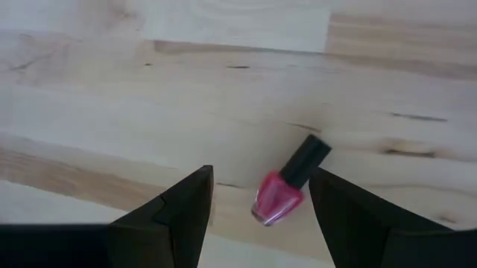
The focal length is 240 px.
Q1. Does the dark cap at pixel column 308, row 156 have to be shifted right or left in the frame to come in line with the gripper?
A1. left

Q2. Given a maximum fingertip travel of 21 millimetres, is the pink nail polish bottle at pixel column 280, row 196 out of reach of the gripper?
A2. yes

